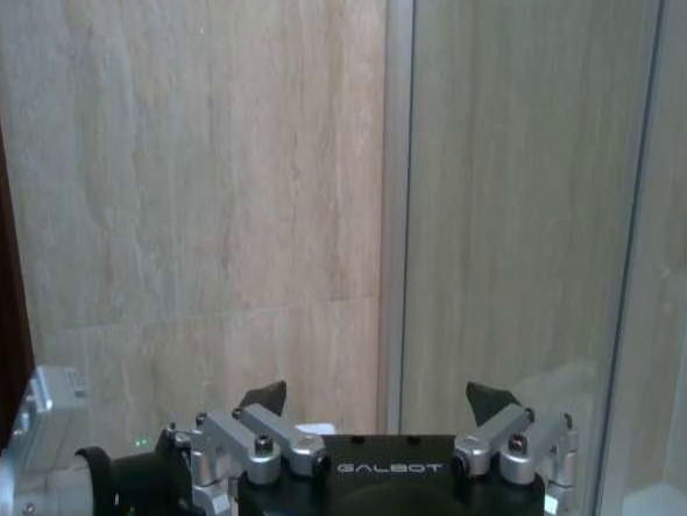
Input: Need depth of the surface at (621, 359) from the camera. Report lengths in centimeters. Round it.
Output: 27 centimeters.
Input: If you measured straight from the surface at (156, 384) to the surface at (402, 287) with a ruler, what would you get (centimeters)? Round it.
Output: 38 centimeters.
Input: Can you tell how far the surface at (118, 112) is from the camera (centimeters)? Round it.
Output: 49 centimeters.
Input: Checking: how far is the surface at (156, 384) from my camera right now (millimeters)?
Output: 564 millimeters.
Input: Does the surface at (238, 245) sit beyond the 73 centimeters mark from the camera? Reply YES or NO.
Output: NO.
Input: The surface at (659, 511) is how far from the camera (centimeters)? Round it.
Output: 25 centimeters.
